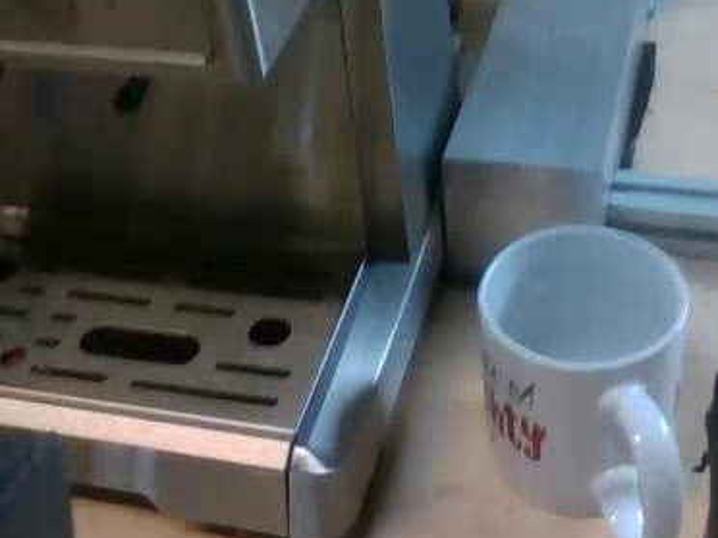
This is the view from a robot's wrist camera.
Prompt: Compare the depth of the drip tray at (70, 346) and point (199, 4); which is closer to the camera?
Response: point (199, 4)

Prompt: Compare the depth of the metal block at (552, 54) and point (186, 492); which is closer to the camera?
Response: point (186, 492)

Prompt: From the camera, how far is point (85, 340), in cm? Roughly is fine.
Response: 53

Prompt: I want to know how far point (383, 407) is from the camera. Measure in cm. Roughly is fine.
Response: 51

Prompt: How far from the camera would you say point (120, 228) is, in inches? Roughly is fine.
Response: 23

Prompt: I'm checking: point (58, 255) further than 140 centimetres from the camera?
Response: No.

